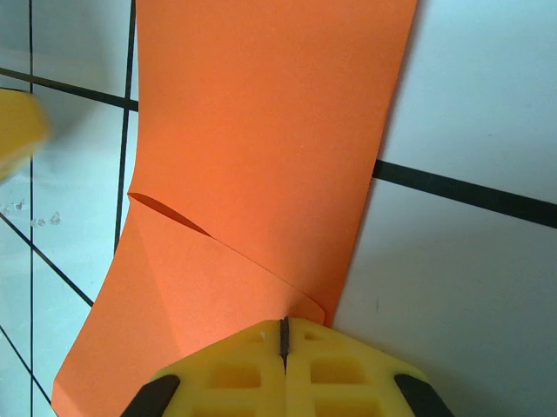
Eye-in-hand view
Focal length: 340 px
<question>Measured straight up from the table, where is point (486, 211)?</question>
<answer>about 0.0 cm</answer>
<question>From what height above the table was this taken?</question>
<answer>about 7.5 cm</answer>
